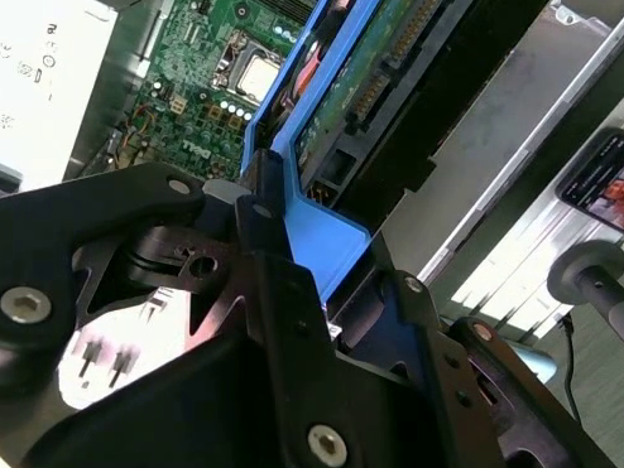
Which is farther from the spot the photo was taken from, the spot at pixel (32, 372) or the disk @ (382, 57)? Probably the disk @ (382, 57).
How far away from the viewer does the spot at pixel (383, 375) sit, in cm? 9.5 centimeters from the camera.
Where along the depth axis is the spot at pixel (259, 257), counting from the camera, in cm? The spot at pixel (259, 257) sits about 9.5 centimeters away.
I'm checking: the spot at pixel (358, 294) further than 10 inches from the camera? no
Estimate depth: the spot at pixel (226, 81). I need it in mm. About 405 millimeters from the camera.
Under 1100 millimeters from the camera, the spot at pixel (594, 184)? yes
